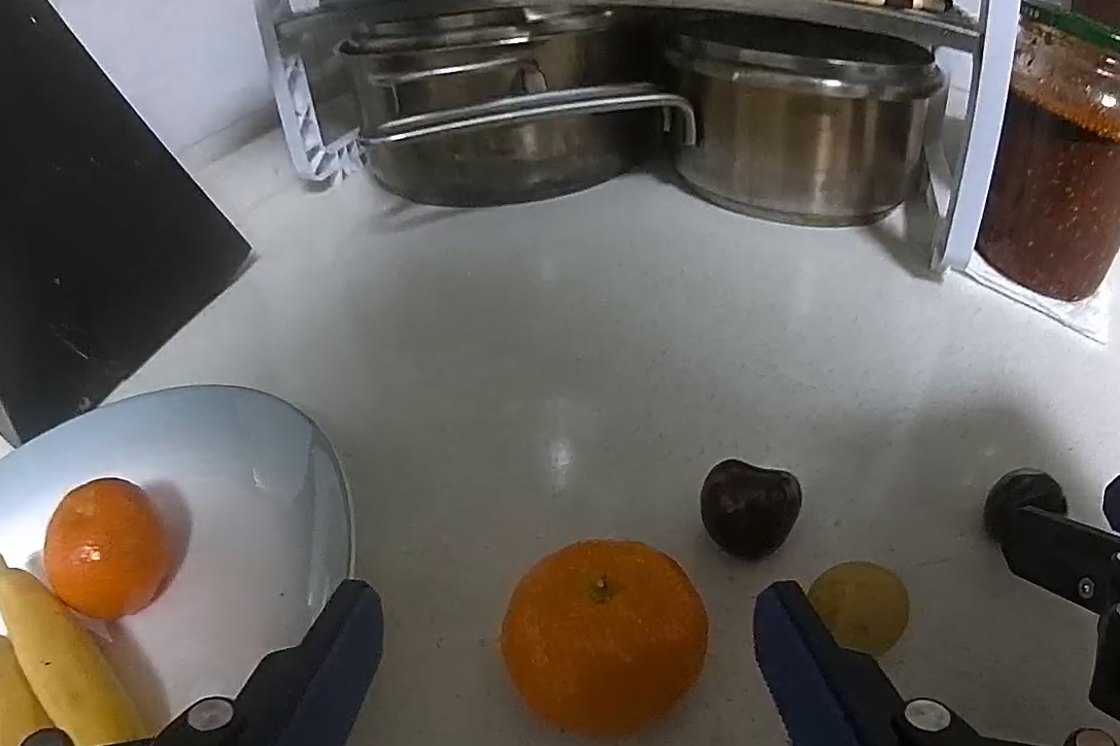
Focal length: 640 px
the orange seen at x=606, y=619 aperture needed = 46 mm
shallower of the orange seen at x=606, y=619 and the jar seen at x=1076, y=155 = The orange
